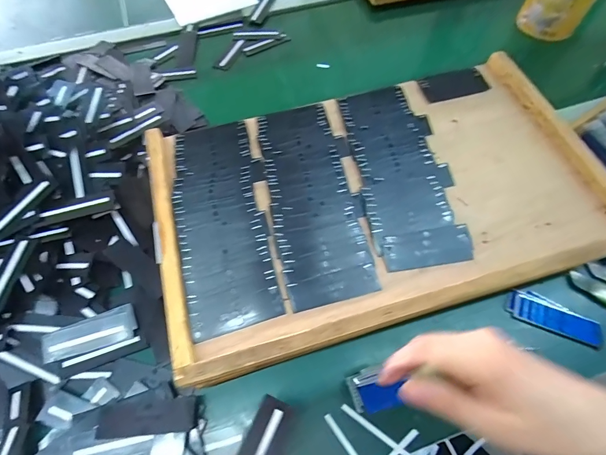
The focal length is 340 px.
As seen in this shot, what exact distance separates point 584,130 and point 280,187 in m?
0.458

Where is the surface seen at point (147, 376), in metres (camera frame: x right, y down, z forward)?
(-0.167, 0.160, 0.366)

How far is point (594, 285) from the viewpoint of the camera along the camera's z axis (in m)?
0.416

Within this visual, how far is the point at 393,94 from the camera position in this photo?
458 mm

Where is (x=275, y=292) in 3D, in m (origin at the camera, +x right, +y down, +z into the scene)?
(-0.028, 0.064, 0.342)

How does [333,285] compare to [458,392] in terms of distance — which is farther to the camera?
[333,285]

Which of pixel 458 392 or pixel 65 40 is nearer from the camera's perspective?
pixel 458 392

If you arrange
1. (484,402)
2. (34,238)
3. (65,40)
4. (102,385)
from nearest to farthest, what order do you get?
(484,402) → (102,385) → (34,238) → (65,40)

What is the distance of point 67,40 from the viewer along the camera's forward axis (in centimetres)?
64.4

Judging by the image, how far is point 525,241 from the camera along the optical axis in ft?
1.258

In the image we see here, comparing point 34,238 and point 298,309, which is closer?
point 298,309

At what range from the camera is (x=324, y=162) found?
41.2 centimetres

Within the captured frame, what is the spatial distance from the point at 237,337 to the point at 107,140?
33.9cm

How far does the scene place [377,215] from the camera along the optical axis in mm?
380

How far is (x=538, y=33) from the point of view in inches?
24.71

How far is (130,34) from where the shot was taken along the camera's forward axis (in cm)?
63.4

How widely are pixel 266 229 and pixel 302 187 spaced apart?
66 mm

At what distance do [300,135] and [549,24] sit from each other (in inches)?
21.21

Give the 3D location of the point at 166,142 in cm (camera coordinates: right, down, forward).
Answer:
(-17.3, -10.8, 43.2)

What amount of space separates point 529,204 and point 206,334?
1.267 ft

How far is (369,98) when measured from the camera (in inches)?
17.96

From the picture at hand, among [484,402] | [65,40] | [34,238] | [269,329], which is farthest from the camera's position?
[65,40]

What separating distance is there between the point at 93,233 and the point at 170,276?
165mm
